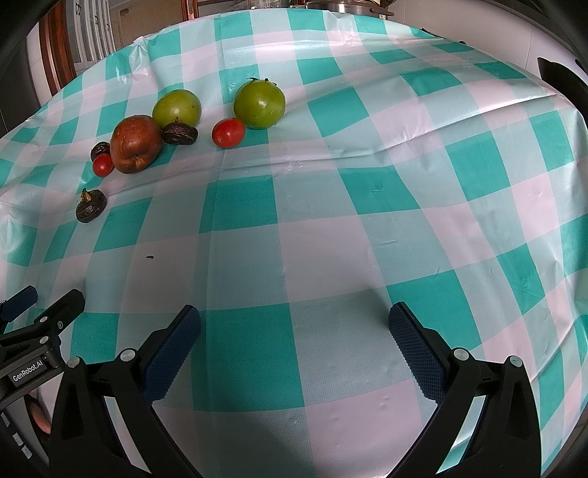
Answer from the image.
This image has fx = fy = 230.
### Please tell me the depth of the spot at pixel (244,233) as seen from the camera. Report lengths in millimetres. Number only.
149

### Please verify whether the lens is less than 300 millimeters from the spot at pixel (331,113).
Yes.

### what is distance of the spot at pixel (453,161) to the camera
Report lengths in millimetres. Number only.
162

